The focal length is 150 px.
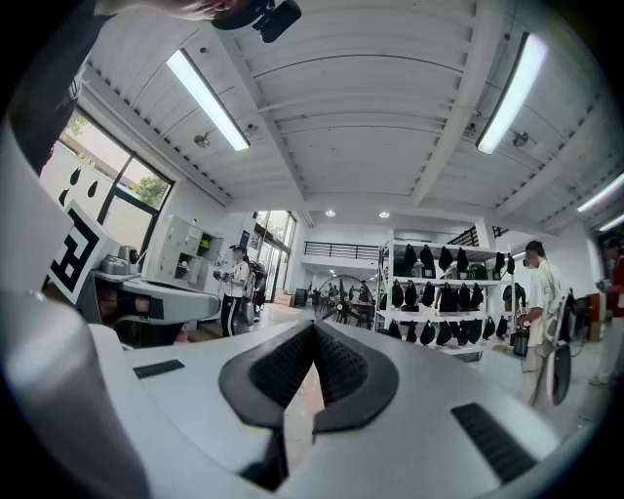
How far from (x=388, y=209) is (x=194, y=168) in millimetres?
3623

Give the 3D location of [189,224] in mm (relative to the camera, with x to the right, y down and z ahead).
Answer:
(-2025, -359, 1939)

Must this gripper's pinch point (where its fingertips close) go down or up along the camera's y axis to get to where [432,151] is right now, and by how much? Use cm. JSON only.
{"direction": "up", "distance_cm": 125.1}

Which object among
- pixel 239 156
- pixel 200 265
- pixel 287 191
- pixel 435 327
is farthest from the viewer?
pixel 287 191

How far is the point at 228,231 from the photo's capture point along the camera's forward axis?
129.35 inches

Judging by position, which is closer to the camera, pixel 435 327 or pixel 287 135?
pixel 435 327

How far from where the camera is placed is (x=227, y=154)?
6.118ft

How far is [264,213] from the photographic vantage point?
16.736 feet

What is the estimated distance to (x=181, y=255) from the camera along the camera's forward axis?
77.19 inches

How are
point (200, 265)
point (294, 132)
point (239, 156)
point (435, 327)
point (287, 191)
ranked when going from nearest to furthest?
point (435, 327)
point (294, 132)
point (239, 156)
point (200, 265)
point (287, 191)

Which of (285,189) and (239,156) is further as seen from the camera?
(285,189)

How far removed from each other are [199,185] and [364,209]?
315.8 centimetres

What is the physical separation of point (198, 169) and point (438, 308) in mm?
4311

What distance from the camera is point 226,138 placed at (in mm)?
1269

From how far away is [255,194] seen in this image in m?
2.933

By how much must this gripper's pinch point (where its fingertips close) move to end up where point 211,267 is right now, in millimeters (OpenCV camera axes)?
(-1958, 341, 2325)

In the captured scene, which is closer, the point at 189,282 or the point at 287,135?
the point at 287,135

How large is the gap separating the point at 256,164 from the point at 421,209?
282.8cm

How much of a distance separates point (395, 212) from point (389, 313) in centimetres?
174.8

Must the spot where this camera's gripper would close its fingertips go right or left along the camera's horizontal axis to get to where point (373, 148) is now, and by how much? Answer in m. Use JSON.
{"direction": "right", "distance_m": 0.753}

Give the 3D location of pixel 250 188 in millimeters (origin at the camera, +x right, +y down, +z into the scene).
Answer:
(-1320, -1189, 2738)

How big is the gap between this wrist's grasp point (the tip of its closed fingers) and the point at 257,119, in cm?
189.1

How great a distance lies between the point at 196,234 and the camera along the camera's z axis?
2.081 m

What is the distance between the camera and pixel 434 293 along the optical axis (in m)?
1.275

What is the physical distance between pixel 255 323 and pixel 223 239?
1.967m

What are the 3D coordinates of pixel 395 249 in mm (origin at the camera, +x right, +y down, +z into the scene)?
(999, 28, 1688)

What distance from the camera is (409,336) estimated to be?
3.969 ft
